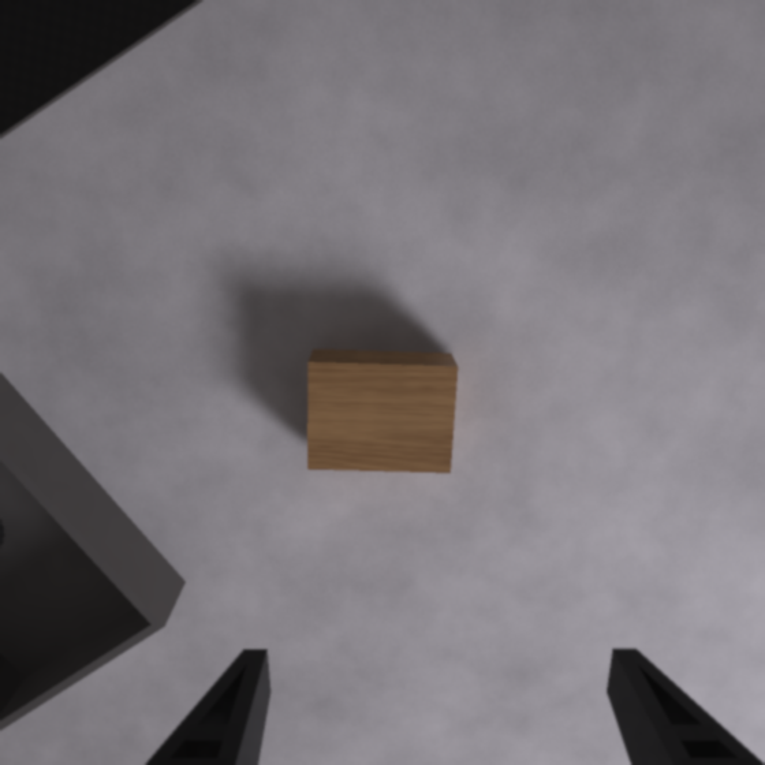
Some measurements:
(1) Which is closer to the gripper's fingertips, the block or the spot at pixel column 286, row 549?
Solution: The block
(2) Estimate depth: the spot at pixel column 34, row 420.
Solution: 31.9 cm
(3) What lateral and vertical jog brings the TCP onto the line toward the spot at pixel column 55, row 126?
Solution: 15.2 cm to the left; 10.0 cm up
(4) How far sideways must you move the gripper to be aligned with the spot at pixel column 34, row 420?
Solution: 17.7 cm to the left
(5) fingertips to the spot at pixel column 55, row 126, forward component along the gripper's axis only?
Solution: 20.4 cm
